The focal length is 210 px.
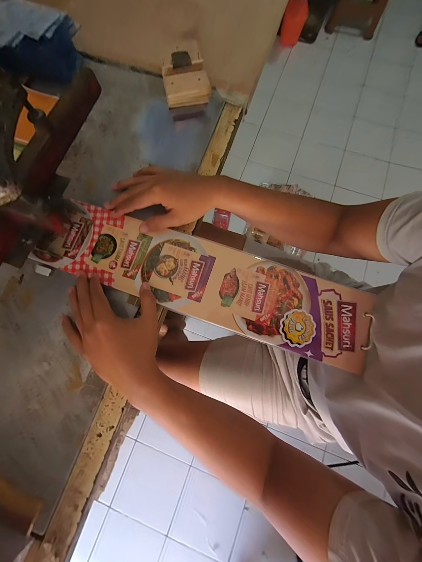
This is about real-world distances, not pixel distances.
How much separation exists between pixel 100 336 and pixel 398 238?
16.49 inches

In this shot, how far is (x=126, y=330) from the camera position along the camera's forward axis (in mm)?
279

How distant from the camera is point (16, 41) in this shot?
0.392 meters

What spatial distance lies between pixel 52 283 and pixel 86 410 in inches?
7.97

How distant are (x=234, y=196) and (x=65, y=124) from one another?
0.289m

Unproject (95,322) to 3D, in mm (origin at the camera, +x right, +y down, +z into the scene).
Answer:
(-151, 55, 272)

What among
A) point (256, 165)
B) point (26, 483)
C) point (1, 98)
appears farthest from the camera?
point (256, 165)

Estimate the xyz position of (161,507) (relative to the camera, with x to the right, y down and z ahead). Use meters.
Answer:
(-0.248, 1.141, 1.042)

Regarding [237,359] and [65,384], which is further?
[237,359]

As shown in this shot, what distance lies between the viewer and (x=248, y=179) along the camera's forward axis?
59.73 inches

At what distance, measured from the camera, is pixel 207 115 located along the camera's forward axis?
16.43 inches

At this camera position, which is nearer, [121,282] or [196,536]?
[121,282]

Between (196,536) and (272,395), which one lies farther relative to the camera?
(196,536)

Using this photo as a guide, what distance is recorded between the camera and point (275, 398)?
0.475 meters

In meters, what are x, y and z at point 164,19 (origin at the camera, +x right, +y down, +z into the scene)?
(-0.103, -0.582, 0.465)

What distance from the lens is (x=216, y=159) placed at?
15.33 inches

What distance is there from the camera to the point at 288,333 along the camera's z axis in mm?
317

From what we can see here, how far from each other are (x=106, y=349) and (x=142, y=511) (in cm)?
129.6

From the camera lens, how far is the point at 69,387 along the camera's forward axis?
29.8cm

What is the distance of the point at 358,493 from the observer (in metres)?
0.236

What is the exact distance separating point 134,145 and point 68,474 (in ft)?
1.734

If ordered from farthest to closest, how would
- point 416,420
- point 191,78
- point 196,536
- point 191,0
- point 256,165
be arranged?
point 256,165 > point 196,536 > point 191,0 > point 191,78 > point 416,420

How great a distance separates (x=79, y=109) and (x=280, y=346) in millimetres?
497
